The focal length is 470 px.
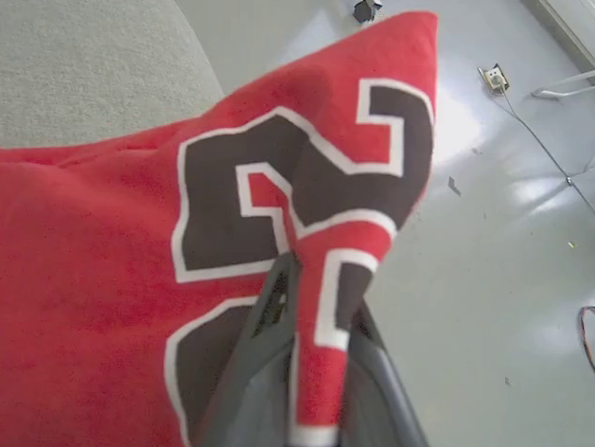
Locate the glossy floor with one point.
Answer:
(493, 261)

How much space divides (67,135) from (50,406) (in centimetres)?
14.8

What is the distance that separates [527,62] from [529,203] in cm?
110.3

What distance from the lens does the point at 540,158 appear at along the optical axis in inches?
76.87

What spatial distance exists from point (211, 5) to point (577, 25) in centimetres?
295.8

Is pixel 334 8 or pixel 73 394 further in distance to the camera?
pixel 334 8

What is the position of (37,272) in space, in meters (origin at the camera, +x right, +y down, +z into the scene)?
(-0.085, 0.016, 0.153)

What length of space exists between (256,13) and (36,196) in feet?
3.32

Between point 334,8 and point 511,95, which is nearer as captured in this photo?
point 334,8

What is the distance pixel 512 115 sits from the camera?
1.98 meters

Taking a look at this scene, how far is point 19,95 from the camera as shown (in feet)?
0.76

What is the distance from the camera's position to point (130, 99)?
281mm

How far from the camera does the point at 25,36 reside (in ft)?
0.82

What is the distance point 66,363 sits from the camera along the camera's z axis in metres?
0.14

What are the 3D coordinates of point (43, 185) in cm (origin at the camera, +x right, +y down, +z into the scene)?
(-8.8, -1.3, 16.2)

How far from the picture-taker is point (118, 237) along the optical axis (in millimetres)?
146

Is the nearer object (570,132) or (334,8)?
(334,8)

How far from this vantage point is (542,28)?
2.89 m
